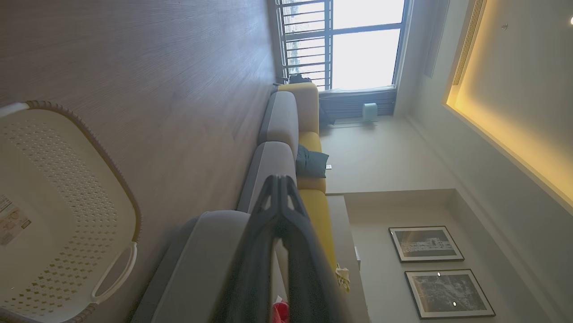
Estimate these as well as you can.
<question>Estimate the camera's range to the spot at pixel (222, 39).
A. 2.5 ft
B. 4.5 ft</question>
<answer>B. 4.5 ft</answer>
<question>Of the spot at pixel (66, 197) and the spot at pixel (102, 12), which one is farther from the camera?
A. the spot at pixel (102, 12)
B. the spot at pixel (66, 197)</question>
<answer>A. the spot at pixel (102, 12)</answer>
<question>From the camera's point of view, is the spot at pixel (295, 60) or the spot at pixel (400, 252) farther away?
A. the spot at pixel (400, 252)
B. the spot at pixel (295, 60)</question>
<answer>B. the spot at pixel (295, 60)</answer>
